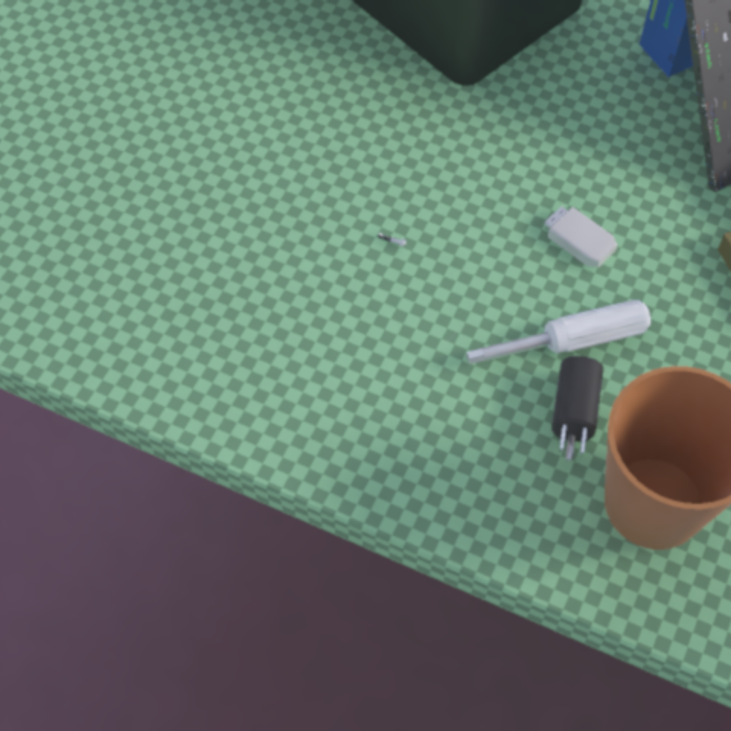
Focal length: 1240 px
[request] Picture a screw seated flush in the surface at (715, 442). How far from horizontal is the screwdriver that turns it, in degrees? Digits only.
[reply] 8
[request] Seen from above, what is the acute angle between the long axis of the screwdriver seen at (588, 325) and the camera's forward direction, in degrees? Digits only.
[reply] 75
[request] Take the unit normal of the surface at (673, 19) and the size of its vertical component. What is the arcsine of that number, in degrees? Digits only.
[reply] 0
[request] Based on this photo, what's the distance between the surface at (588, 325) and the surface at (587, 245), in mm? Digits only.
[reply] 70
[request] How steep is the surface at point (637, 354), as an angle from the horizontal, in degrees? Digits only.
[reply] 0
